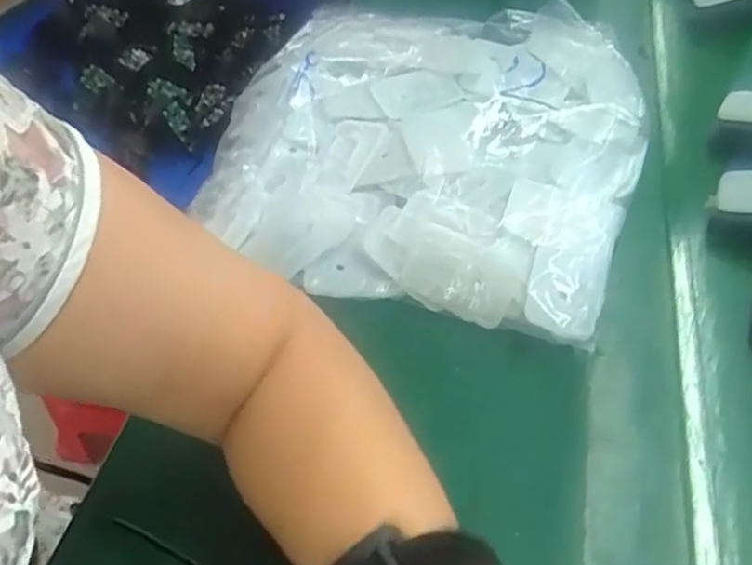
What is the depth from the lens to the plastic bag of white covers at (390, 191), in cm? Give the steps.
Opposite edges: (210, 171), (641, 171)
Physical size parallel to the image plane ≈ 31.2 cm
Size in the image = 641 - 210 = 431 px
Focal length ≈ 680 px
Depth = focal length × physical size / size in the image = 680 × 31.2 / 431 = 49.2 cm
